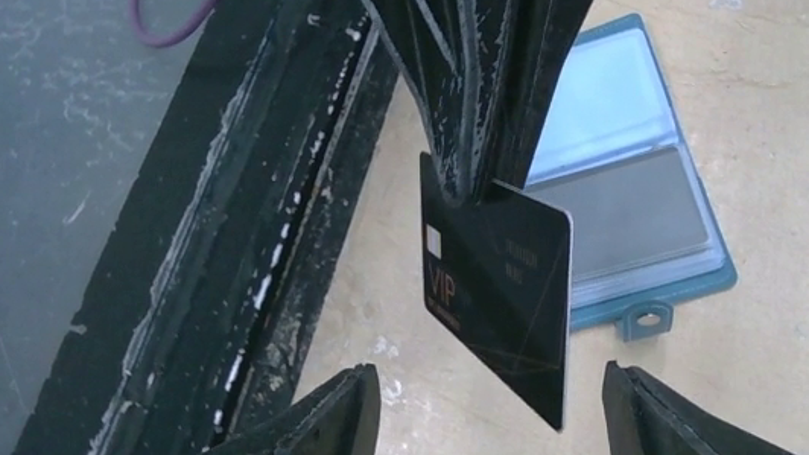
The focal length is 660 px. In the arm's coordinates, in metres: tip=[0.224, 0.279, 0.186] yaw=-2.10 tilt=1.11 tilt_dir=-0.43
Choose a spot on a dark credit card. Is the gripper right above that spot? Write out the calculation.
Dark credit card: pixel (496, 244)
Spot straight below the gripper: (566, 447)
Error right in the picture ≈ 0.000 m
Error up in the picture ≈ 0.040 m
Picture right, in the arm's axes = (cos(yaw), sin(yaw)) = (cos(-2.10), sin(-2.10)) = (-0.505, -0.863)
Picture up, in the arm's axes = (-sin(yaw), cos(yaw)) = (0.863, -0.505)
Move = error right · picture right + error up · picture up = 0.000 · (-0.505, -0.863) + 0.040 · (0.863, -0.505) = (0.035, -0.020) m
Goal = tip + move = (0.224, 0.279) + (0.035, -0.020) = (0.259, 0.259) m
Distance to move = √(0.035² + (-0.020)²) = 0.040 m
Lined up (within 0.02 m)? 0.040 ≥ 0.02, so no
